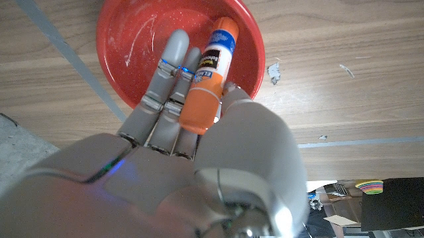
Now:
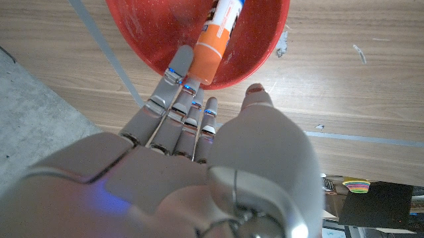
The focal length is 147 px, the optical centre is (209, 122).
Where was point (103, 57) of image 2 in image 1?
[106, 108]
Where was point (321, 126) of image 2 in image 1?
[324, 137]
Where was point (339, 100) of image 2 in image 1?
[336, 111]
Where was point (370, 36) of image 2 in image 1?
[353, 56]
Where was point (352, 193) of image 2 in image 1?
[368, 195]
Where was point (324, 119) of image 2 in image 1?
[326, 130]
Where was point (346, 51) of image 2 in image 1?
[334, 71]
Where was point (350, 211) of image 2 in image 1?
[370, 214]
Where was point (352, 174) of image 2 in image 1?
[363, 176]
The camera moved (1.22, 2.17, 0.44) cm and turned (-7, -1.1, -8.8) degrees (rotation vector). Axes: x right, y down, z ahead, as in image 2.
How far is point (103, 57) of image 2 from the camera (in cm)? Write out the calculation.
In image 1: (106, 108)
Lens distortion: small, but non-square pixels can throw off triangulation
Depth by eye ≈ 25.6 cm
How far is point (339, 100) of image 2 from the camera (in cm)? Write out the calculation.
In image 1: (336, 111)
Lens distortion: small
With the camera's turn undone = (336, 111) rotated by (7, 1.1, 8.8) degrees = (344, 113)
Shift in y = 113 − 100 = 13 px
Pixels from centre = 113 − 122 = -9 px
Depth = (focal length × move down − pixels from centre × move ahead) / shift = (147 × 2.17 − (-9) × 0.44) / 13 = (318.99 − (-3.96)) / 13 = 322.95 / 13 = 24.8 cm
